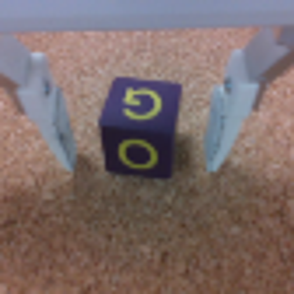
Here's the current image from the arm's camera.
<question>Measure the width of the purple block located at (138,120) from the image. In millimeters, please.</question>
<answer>33 millimeters.</answer>
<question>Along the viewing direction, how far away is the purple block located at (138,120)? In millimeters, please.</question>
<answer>167 millimeters.</answer>
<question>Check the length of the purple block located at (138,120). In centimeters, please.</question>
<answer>4.7 centimeters.</answer>
